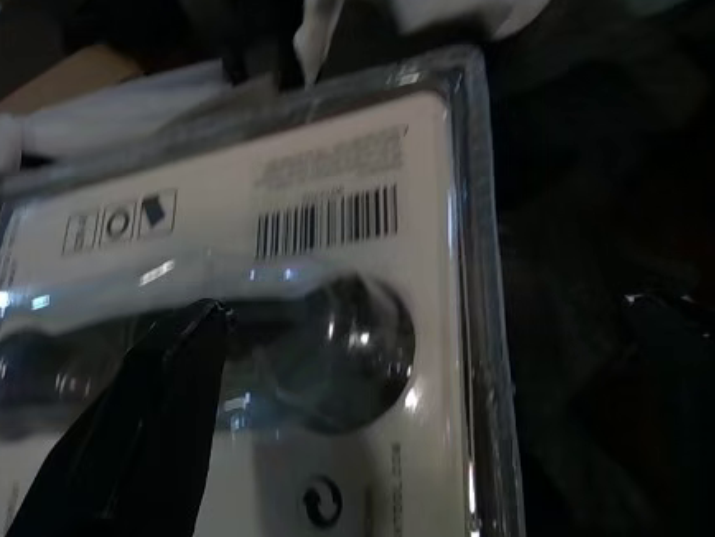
Which object has the greater depth, pixel (33, 106) or pixel (373, 333)?
A: pixel (373, 333)
B: pixel (33, 106)

B

Determine the additional camera distance of pixel (200, 160) over pixel (674, 328).
A: 1.1 inches
B: 2.2 inches

B

which one closer to camera, pixel (186, 518) or pixel (450, 61)?
A: pixel (450, 61)
B: pixel (186, 518)

B

Can you estimate how far pixel (373, 333) is from pixel (33, 106)?
A: 20.4 inches
B: 10.2 inches

B

